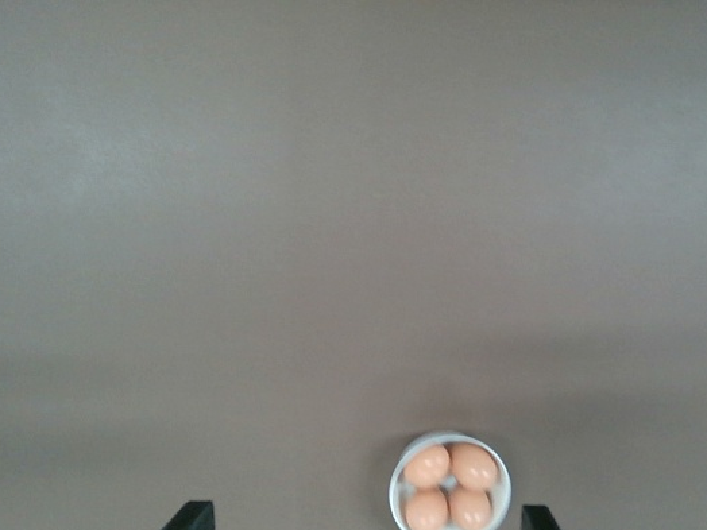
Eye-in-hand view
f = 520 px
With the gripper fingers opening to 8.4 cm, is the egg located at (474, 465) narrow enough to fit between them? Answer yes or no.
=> Yes.
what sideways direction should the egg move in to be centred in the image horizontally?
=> Left.
